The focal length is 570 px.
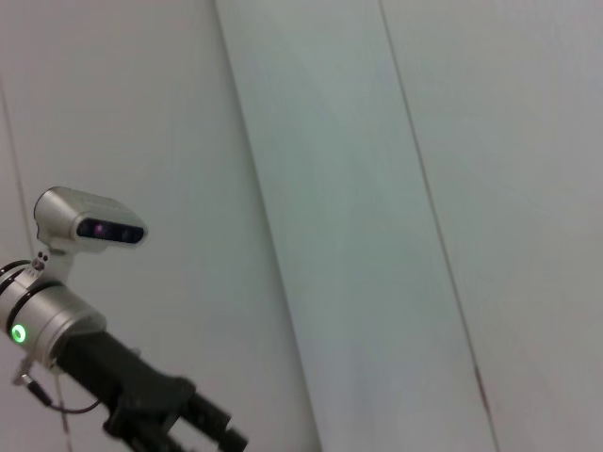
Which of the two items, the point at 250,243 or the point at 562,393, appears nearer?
the point at 562,393

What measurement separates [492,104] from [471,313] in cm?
21.1

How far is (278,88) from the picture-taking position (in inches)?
32.70

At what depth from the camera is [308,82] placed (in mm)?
770

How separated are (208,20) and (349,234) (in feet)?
1.433

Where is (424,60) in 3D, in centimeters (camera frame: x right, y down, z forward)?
(12.2, -17.5, 60.2)

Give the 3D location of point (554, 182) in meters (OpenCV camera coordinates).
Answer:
(0.215, -0.039, 0.501)

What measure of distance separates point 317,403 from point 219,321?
189 mm

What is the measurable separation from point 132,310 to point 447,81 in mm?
512

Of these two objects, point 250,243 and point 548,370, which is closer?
point 548,370

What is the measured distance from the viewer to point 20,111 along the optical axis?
75.5 centimetres

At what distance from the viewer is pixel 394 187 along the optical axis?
66.2cm

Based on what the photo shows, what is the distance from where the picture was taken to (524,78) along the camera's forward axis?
1.678 ft

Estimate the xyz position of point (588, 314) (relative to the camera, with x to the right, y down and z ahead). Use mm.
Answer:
(239, 74, 492)

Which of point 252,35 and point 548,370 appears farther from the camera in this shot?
point 252,35

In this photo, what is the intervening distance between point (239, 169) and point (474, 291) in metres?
0.443

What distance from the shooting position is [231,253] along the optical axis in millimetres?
868

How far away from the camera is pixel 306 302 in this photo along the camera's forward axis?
0.840 meters

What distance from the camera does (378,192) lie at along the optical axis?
2.248 feet

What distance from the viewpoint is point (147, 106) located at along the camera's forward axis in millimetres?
837

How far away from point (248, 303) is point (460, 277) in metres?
0.375
